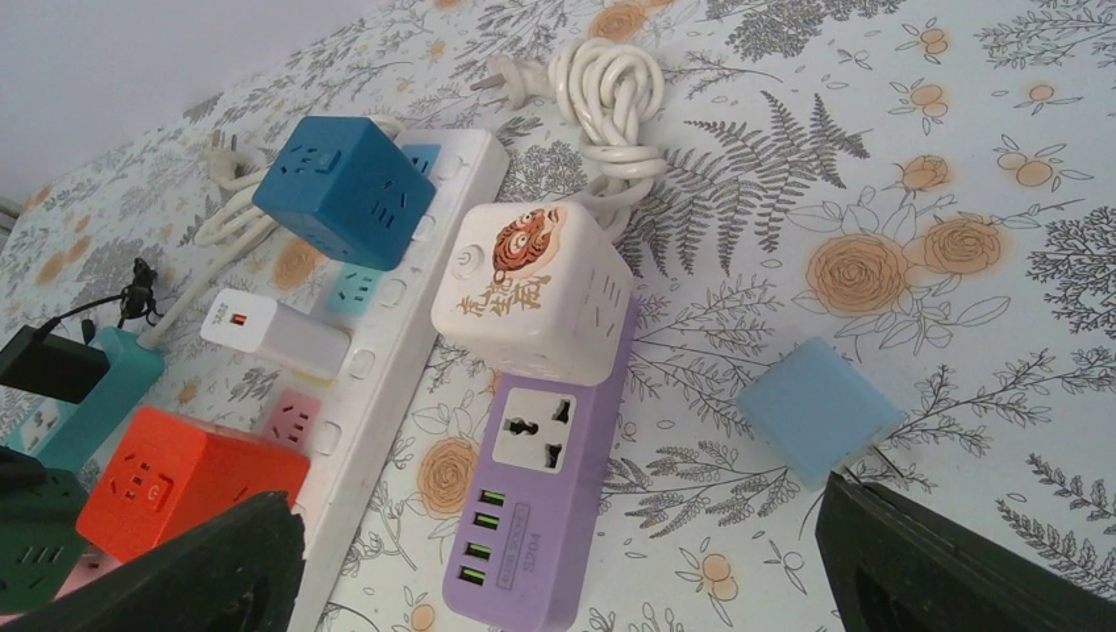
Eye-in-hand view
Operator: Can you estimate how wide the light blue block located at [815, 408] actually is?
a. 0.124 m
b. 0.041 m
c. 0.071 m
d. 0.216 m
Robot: b
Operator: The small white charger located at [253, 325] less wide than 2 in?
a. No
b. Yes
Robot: b
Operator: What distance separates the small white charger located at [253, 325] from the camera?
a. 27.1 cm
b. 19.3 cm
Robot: a
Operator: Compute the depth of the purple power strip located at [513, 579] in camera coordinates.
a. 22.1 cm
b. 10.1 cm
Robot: a
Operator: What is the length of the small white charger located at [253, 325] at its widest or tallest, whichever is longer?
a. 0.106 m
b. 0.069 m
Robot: b
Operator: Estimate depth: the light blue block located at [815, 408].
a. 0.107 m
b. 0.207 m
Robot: b
